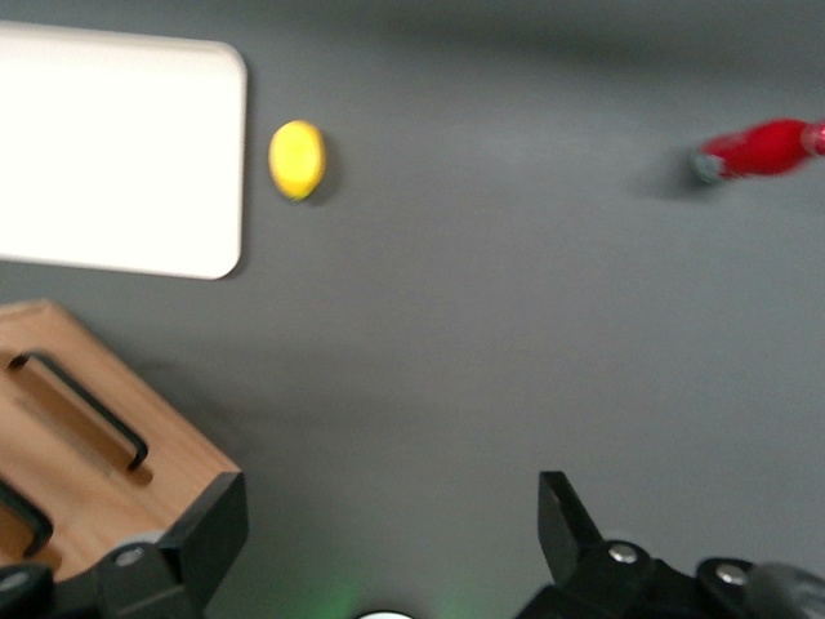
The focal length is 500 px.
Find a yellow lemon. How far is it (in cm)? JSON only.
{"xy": [297, 147], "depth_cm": 55.0}
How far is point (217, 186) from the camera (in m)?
0.60
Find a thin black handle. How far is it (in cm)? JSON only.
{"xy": [142, 450], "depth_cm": 53.0}
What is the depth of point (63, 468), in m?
0.48
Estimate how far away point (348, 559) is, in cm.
69.3
